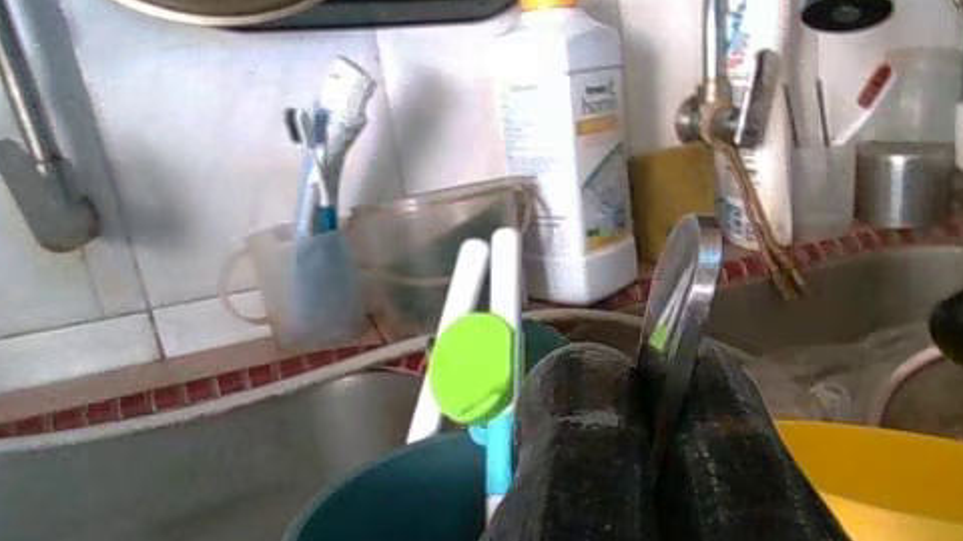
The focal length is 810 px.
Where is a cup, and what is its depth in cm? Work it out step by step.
Pixel: (309, 277)
Edge pixels: (278, 225), (301, 347)
Size in pixels = √((301 − 278)² + (347 − 225)²) = 124 px
Actual size ≈ 8.7 cm
Depth = focal length × actual size ÷ size in pixels = 810 × 8.7 ÷ 124 = 56.8 cm
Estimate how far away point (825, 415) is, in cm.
60.3
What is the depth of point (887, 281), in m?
0.709
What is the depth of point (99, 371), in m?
0.574
